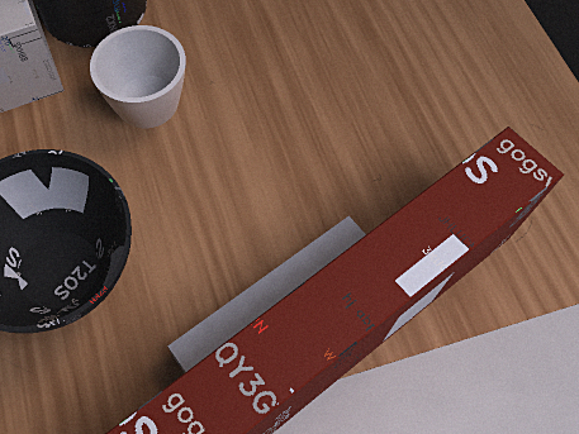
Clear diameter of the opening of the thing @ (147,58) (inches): 2 inches
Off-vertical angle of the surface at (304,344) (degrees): 90°
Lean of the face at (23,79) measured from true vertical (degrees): 0°
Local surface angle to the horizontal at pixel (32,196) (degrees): 61°
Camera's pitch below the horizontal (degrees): 65°
